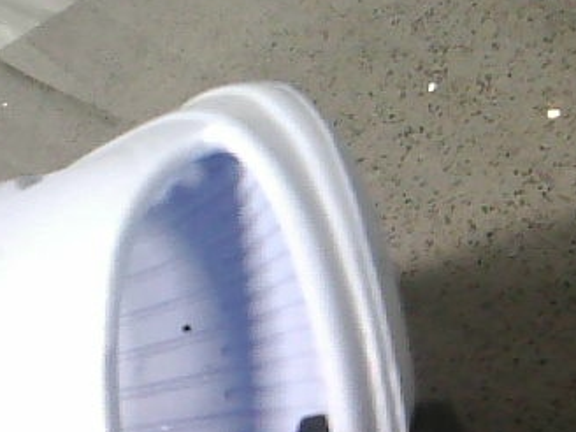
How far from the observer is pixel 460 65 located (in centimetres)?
37.1

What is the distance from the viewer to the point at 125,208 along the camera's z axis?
0.423 feet

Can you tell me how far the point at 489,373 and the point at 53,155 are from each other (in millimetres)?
501

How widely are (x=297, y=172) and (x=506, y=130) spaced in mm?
237

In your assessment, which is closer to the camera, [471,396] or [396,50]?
[471,396]

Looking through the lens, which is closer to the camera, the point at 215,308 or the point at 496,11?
the point at 215,308

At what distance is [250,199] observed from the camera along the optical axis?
14.4cm

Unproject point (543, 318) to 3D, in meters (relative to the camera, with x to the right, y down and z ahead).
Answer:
(0.086, 0.034, 0.281)

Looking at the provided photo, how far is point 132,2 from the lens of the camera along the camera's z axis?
0.720 metres

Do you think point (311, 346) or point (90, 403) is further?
point (311, 346)

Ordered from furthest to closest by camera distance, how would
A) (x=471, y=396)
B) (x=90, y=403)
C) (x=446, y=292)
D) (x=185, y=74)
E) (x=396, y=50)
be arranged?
(x=185, y=74), (x=396, y=50), (x=446, y=292), (x=471, y=396), (x=90, y=403)

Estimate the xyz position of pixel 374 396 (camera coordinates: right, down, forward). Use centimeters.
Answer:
(1.0, 2.1, 10.1)

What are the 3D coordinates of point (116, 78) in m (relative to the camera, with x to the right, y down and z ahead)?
(-0.128, -0.104, 0.675)

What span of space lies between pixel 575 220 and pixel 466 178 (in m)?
0.059

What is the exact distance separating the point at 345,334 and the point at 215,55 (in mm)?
479

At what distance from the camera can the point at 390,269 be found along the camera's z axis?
0.108m

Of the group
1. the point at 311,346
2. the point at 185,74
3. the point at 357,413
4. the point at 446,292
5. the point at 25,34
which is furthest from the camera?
the point at 25,34

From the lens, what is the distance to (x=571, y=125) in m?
0.308

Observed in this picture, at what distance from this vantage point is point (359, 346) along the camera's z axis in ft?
0.336

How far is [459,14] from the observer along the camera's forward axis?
387mm

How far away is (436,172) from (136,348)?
22.2 cm

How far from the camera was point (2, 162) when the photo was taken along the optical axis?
31.44 inches

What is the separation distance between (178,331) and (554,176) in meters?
0.193
